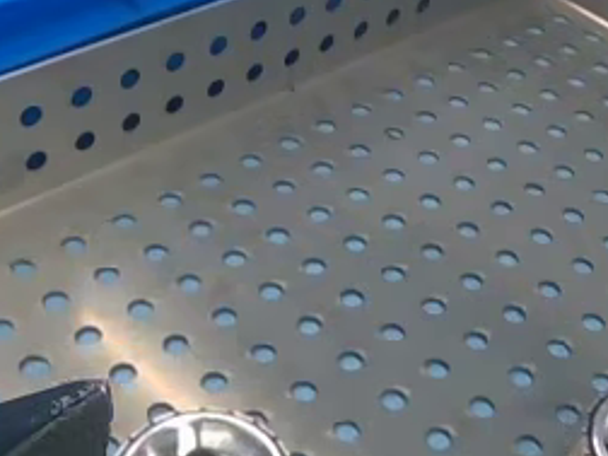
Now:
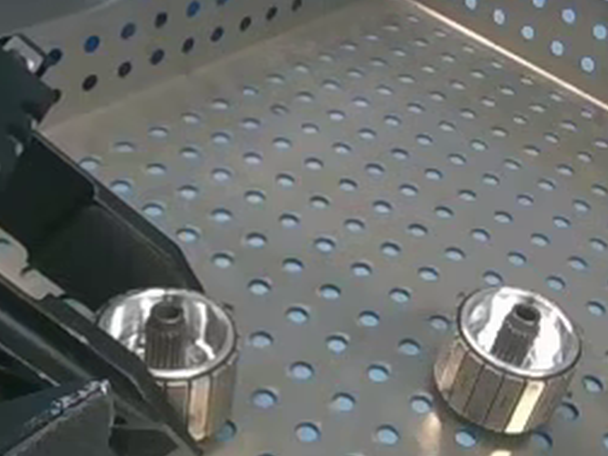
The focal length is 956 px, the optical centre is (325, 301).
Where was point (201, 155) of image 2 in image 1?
[297, 190]
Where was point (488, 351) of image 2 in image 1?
out of view
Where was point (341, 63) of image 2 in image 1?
[472, 75]
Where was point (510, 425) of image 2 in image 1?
out of view
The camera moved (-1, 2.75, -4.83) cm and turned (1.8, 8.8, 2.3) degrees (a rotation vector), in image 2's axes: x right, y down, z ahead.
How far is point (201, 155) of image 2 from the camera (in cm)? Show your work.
In image 1: (297, 190)
Lens distortion: small
Without the rotation = (297, 190) rotated by (-1.8, -8.8, -2.3) degrees = (145, 223)
Parallax in y = 223 − 155 = 68 px
Pixels from centre = 223 − 301 = -78 px
Depth = (focal length × move down − pixels from centre × move ahead) / parallax = (956 × 2.75 − (-78) × (-4.83)) / 68 = (2629 − 376.74) / 68 = 2252.26 / 68 = 33.1 cm
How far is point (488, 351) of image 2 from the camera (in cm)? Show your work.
In image 1: out of view, so can't triangulate
Depth by eye ≈ 25.2 cm
